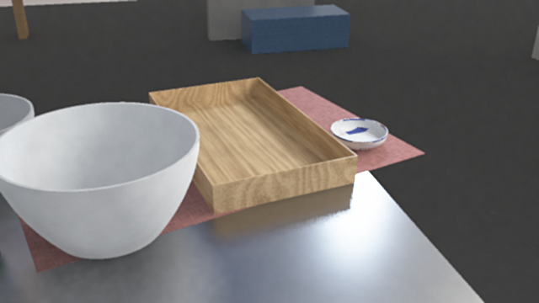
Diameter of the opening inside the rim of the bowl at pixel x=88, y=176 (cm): 21.0 centimetres
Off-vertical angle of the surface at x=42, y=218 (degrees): 18 deg
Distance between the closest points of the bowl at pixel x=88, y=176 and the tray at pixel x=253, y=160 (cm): 2.8 centimetres
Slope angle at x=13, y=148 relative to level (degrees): 79 deg
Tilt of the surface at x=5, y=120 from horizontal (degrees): 58 deg
